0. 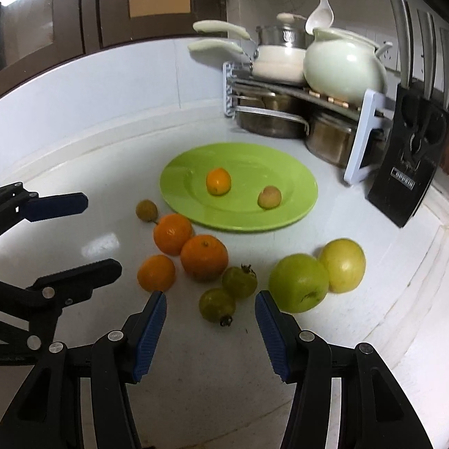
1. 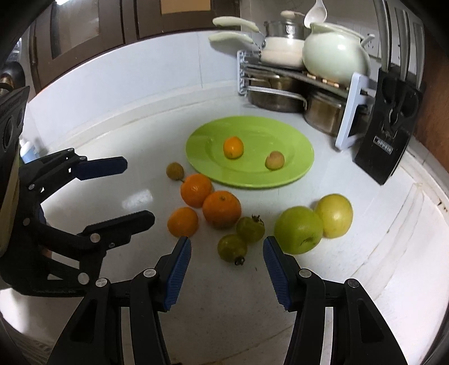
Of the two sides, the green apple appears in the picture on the right.
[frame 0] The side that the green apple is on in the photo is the right.
